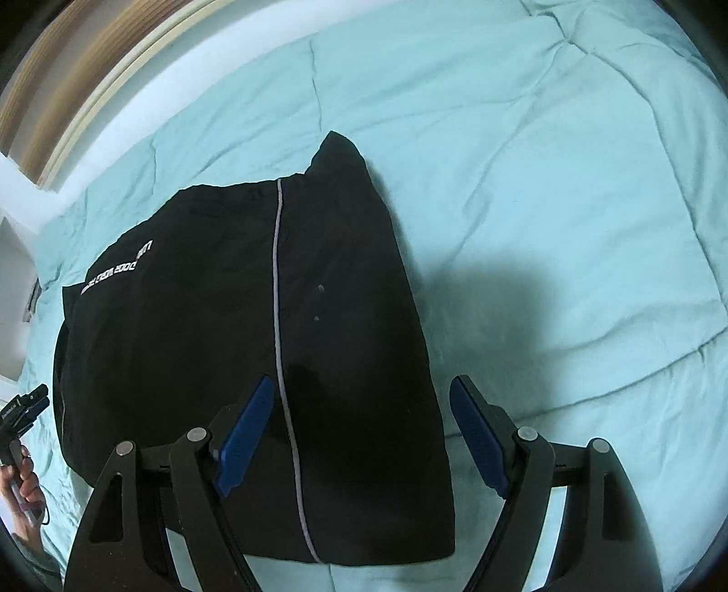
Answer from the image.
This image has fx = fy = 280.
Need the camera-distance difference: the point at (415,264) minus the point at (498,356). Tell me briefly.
0.034m behind.
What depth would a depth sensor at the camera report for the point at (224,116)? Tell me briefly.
That's 0.314m.
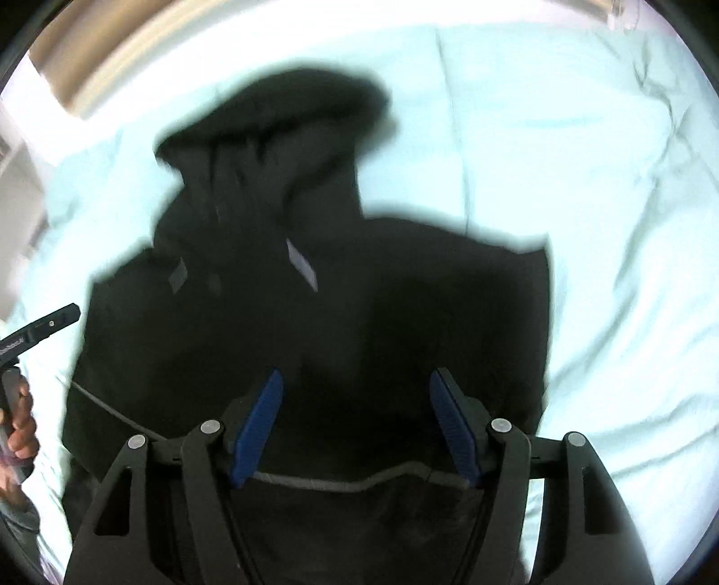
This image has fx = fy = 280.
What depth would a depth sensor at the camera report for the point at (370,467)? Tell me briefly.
That's 0.147m.
